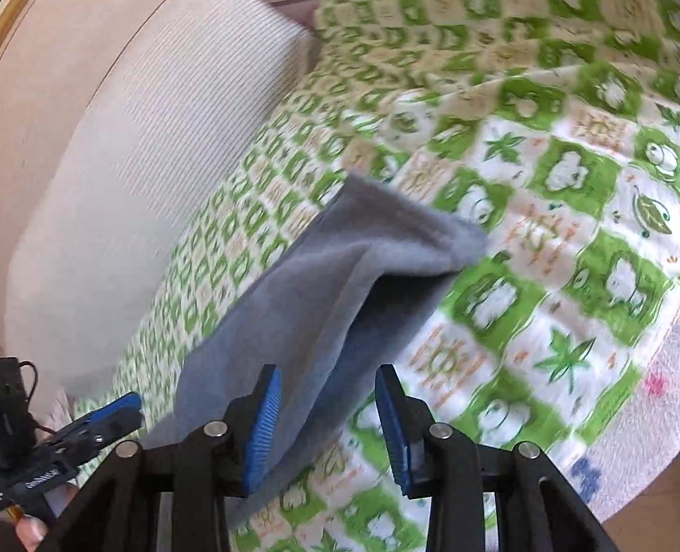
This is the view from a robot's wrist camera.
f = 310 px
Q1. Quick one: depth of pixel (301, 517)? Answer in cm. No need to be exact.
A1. Depth: 14 centimeters.

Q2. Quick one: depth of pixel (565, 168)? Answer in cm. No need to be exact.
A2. Depth: 11 centimeters.

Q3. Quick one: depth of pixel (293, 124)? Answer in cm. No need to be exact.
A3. Depth: 38 centimeters.

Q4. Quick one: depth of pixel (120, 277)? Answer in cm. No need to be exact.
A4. Depth: 58 centimeters.

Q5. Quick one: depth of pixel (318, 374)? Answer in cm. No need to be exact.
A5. Depth: 14 centimeters.

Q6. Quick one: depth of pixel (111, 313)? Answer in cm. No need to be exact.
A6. Depth: 60 centimeters.

